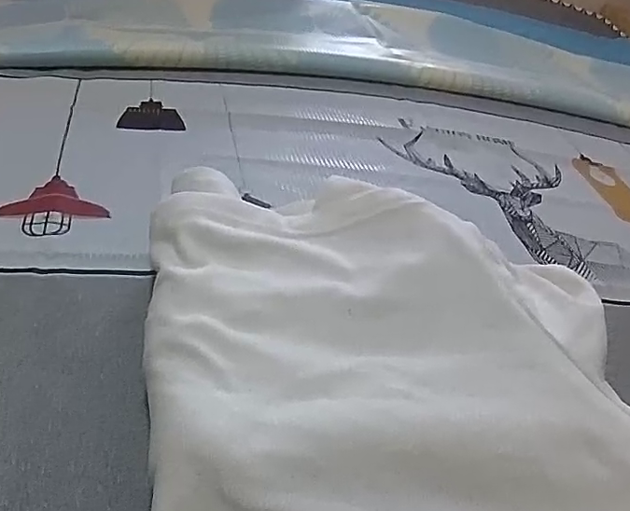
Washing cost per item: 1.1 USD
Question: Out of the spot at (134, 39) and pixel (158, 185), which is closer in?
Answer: Pixel (158, 185).

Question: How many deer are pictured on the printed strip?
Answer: There is one deer pictured.

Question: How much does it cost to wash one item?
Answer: 1.1 USD

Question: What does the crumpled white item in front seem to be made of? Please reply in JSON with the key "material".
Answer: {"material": "soft fabric"}

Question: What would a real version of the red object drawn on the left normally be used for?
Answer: Lighting a room

